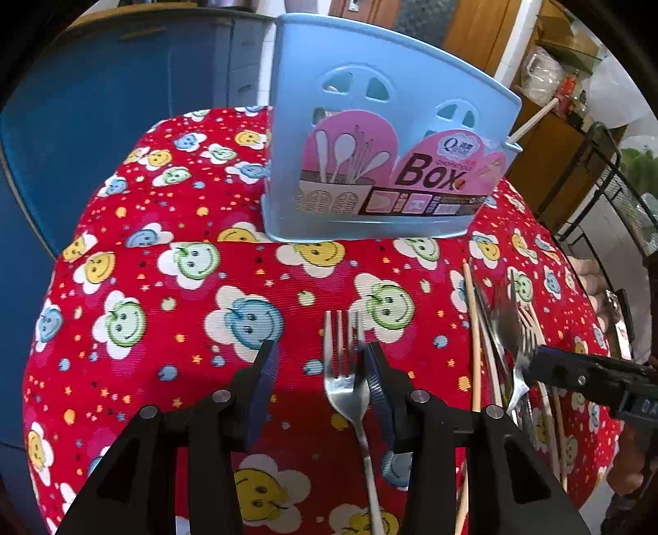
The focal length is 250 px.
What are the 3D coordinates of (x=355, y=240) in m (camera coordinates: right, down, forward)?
(0.020, -0.026, 0.159)

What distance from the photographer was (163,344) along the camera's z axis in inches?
4.17

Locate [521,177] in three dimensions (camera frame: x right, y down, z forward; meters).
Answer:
(0.790, -0.420, 0.724)

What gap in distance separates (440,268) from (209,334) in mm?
149

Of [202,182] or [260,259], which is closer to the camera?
[260,259]

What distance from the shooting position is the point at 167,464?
0.051 metres

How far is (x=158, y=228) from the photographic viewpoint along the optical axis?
0.159m

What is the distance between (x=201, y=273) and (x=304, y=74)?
4.56 inches

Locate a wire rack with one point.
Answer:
(617,197)

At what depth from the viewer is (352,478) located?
0.297 feet

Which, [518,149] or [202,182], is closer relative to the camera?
[518,149]

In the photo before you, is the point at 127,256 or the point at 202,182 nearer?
the point at 127,256

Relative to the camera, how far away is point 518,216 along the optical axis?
27.4 cm

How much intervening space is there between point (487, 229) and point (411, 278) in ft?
0.525

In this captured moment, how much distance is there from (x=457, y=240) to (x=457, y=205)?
0.092ft

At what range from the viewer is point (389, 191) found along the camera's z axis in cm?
14.6

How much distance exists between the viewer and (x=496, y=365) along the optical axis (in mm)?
132

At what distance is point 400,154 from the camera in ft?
0.399

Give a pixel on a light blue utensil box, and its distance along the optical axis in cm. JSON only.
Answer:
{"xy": [382, 136], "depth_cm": 11.2}

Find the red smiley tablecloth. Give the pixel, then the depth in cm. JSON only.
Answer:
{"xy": [172, 288], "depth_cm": 12.4}

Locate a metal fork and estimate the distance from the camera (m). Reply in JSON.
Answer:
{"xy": [345, 370], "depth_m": 0.120}
